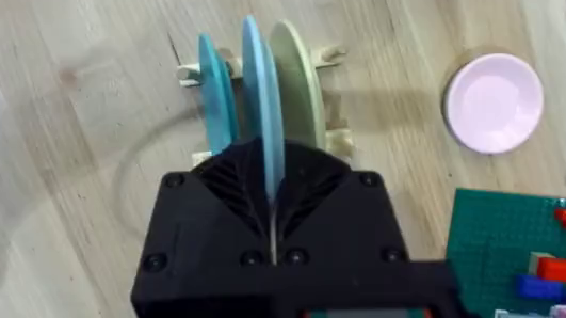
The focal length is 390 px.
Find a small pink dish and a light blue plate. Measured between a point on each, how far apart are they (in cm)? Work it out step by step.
Small pink dish: at (495, 92), depth ~ 31.7 cm
Light blue plate: at (215, 81), depth ~ 21.2 cm
Gap in the image plane ~ 21.3 cm
Depth gap = 31.7 - 21.2 = 10.5 cm
Distance = sqrt(gap in the image plane**2 + depth gap**2) = sqrt(21.3**2 + 10.5**2) = 23.7 cm
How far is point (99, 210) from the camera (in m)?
0.32
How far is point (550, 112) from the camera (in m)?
0.33
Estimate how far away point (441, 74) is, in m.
0.32
